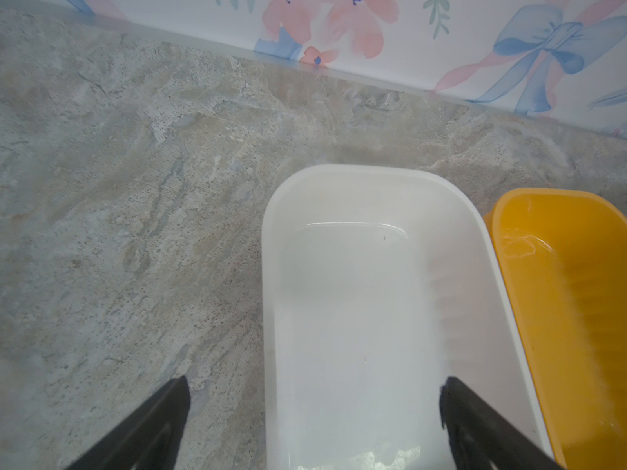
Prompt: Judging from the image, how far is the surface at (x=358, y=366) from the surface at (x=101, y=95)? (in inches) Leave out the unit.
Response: 12

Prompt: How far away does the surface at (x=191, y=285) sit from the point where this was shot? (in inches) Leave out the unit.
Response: 8

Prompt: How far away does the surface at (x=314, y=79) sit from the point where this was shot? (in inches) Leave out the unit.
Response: 12

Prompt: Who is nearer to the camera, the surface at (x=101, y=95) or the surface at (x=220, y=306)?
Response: surface at (x=220, y=306)

